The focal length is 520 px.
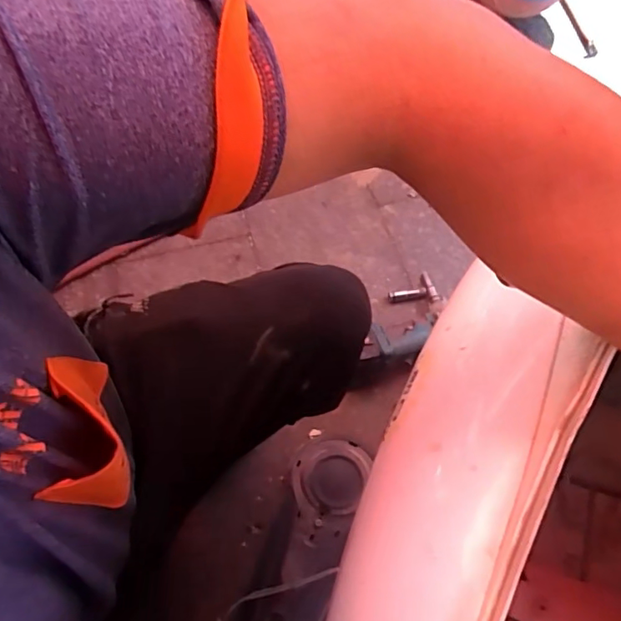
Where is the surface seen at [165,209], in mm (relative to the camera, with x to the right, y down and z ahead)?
(-61, -43, 221)

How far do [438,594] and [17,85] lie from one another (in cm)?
30.3

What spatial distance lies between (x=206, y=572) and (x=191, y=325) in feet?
1.757

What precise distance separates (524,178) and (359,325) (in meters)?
0.337

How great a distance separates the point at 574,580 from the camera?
393 millimetres

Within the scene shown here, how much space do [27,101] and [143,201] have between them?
5.3 cm

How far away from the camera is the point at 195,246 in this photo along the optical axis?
1182 mm

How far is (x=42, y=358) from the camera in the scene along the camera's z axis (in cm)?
26.0

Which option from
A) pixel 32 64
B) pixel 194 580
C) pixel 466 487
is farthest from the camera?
pixel 194 580

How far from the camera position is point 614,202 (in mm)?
215

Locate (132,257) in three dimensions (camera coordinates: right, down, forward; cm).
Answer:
(-39.3, -11.7, 115.3)

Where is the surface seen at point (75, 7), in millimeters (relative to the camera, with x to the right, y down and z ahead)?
(-81, -105, 181)

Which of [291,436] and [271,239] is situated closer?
[291,436]

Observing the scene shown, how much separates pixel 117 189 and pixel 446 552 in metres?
0.250

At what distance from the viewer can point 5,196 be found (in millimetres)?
190

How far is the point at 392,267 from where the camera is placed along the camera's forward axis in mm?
1150

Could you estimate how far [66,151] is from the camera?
7.29 inches

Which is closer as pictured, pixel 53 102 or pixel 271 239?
pixel 53 102

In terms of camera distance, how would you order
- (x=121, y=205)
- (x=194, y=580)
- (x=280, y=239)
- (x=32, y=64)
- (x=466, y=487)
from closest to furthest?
(x=32, y=64) < (x=121, y=205) < (x=466, y=487) < (x=194, y=580) < (x=280, y=239)

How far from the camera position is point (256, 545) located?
882 millimetres

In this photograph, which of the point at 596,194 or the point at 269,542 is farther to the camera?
the point at 269,542

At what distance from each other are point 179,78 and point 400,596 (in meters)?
0.289

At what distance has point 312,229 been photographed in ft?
3.957
